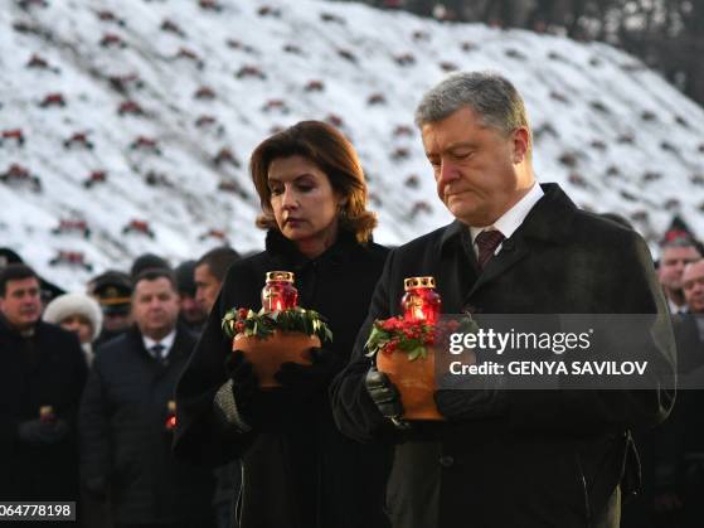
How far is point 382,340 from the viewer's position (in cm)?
667

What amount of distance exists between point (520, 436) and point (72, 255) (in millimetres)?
20323

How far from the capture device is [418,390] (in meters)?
6.50

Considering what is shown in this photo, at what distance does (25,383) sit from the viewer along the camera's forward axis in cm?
1612

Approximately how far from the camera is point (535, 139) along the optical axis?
1675 inches

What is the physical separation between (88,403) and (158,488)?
91cm

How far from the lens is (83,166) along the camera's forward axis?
3109cm

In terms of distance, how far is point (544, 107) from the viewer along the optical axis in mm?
43643

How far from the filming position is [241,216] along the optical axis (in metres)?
32.4

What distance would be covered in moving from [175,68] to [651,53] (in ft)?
109

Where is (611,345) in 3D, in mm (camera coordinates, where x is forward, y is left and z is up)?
(6626, -595, -188)

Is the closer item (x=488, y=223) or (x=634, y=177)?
(x=488, y=223)

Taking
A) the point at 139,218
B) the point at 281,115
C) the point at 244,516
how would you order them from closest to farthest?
1. the point at 244,516
2. the point at 139,218
3. the point at 281,115

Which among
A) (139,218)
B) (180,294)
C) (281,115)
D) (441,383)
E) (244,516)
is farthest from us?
(281,115)

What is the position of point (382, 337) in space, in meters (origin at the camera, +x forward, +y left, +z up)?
(6.67, -0.07, -0.17)

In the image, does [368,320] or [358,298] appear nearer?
[368,320]

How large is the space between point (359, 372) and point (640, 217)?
33027 millimetres

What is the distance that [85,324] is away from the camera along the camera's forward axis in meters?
19.0

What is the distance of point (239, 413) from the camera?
8.17m

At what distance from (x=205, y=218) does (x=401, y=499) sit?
81.4 feet

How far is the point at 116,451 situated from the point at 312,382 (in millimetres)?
7397

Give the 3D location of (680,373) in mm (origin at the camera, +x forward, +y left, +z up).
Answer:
(14938, -1700, -567)

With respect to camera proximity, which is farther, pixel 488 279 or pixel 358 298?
pixel 358 298
